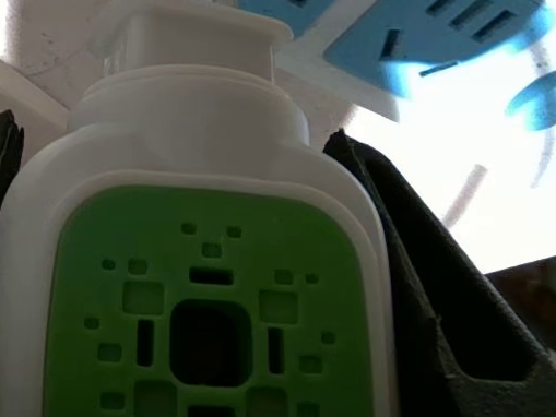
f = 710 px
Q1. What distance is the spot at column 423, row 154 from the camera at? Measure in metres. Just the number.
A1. 0.238

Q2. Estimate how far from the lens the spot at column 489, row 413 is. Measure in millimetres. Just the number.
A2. 82

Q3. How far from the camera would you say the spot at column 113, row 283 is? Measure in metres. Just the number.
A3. 0.076

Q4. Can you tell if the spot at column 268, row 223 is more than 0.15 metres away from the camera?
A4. no

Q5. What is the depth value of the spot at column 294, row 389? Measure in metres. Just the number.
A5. 0.079

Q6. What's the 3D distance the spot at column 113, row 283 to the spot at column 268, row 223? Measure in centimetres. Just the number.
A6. 1.9

